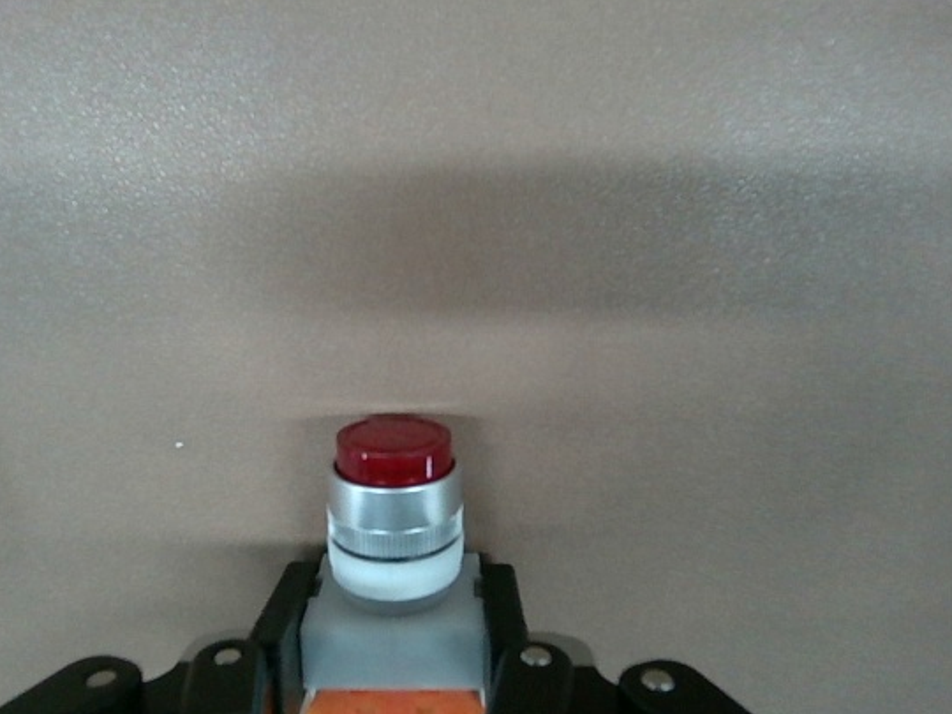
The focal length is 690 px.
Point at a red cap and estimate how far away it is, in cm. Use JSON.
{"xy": [386, 450], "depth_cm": 13.2}
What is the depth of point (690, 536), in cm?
16.1
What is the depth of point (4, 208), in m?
0.14
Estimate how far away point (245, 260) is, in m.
0.14
